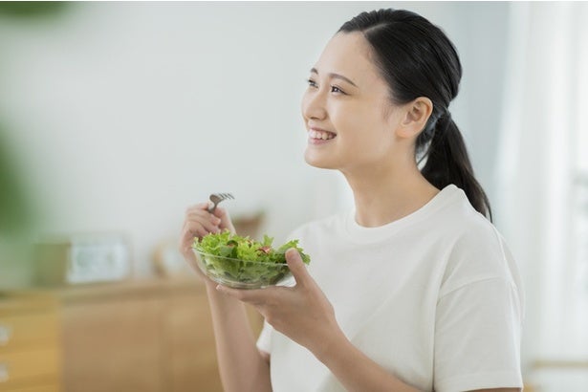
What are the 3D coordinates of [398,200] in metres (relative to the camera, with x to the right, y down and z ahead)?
(0.20, 0.01, 1.50)

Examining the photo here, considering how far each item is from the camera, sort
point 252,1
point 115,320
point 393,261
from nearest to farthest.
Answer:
point 393,261
point 115,320
point 252,1

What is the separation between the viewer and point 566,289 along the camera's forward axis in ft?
12.3

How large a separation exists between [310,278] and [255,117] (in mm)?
3122

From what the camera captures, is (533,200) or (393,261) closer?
(393,261)

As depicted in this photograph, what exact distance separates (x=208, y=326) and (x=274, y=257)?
8.87 ft

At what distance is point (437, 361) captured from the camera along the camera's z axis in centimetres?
133

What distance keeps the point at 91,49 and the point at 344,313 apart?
281 centimetres

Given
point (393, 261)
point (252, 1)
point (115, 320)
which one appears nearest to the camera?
point (393, 261)

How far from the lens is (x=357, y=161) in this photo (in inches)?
56.9

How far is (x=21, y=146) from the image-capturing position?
12.2 feet

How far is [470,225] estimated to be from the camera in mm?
1381

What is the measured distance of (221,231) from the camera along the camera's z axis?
160cm

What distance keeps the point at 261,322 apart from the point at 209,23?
5.20 ft

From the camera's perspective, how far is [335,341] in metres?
1.28

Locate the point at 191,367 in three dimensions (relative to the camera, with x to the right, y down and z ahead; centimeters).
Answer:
(-50, 83, 385)

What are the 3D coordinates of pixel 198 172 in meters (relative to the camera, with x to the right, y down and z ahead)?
(-0.50, -0.12, 4.16)

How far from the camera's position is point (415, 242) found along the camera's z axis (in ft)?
4.72

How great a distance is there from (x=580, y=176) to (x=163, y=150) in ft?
6.74

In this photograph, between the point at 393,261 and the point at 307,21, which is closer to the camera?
the point at 393,261

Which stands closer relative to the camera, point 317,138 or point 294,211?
point 317,138

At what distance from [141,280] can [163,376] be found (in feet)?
1.54

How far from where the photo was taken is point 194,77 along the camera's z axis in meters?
4.13
